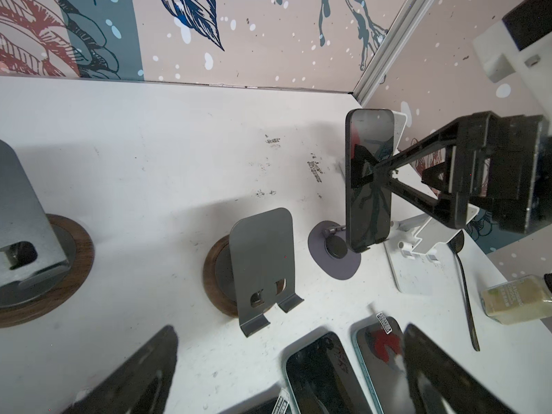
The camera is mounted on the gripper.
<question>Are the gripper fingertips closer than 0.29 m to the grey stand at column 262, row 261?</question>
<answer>yep</answer>
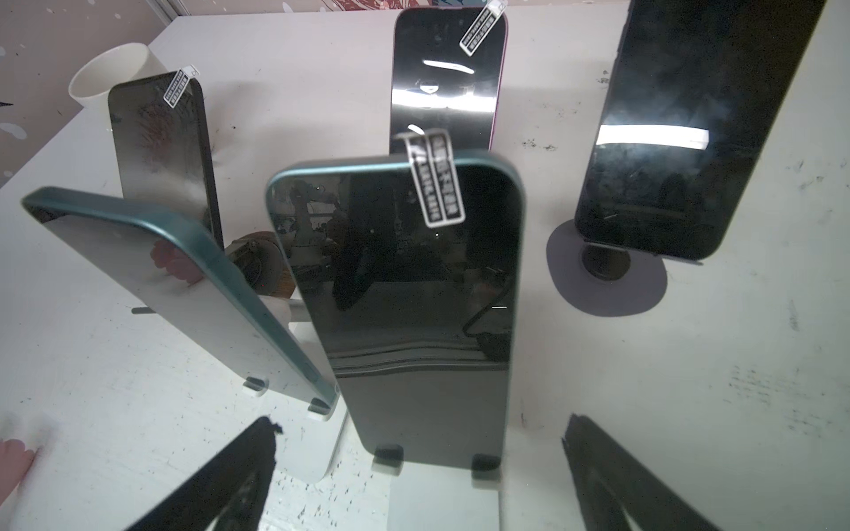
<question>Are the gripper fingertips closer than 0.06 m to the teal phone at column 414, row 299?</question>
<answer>yep</answer>
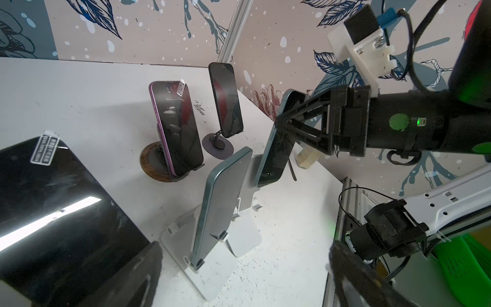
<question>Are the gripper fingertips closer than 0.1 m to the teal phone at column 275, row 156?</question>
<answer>nope</answer>
